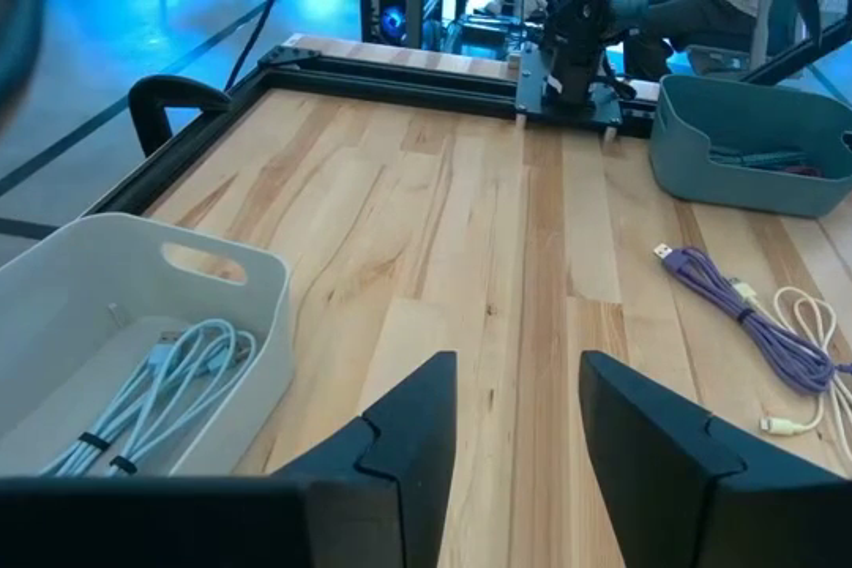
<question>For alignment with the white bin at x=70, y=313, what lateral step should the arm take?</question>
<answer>About 253 mm left.</answer>
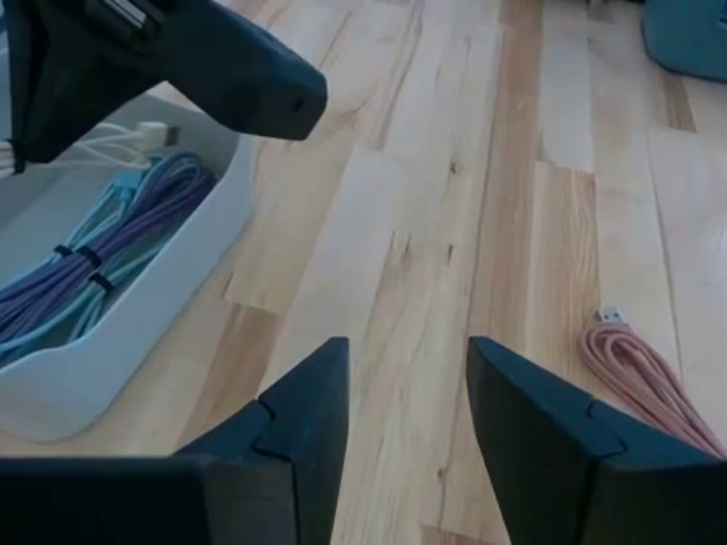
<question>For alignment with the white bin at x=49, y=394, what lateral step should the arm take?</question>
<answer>About 135 mm left.</answer>
